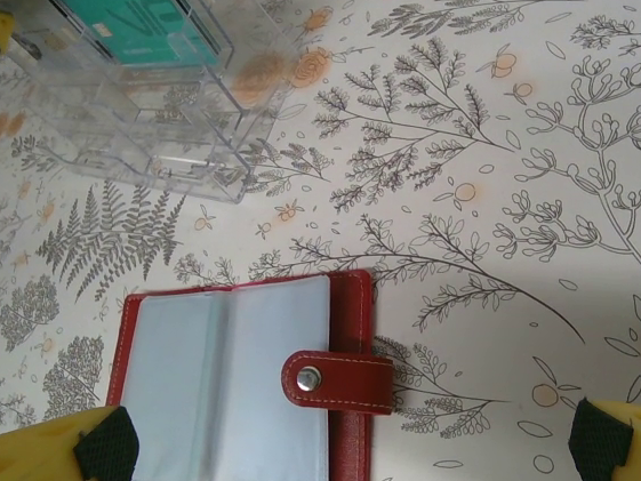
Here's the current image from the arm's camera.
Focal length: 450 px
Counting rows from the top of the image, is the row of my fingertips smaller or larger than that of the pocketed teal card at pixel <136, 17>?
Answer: The row number is larger for the fingertips.
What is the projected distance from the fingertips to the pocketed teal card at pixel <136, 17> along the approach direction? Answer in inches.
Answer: Roughly 7.5 inches.
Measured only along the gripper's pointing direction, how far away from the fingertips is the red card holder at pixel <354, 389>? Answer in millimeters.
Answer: Approx. 61 millimeters.
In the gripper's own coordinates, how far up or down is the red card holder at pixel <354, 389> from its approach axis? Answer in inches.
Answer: Shift 1.8 inches down.
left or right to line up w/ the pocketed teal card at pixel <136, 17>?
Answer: The pocketed teal card at pixel <136, 17>? left.
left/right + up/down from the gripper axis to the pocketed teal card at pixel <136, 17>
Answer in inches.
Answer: You'd move 4.3 inches left and 3.4 inches up.
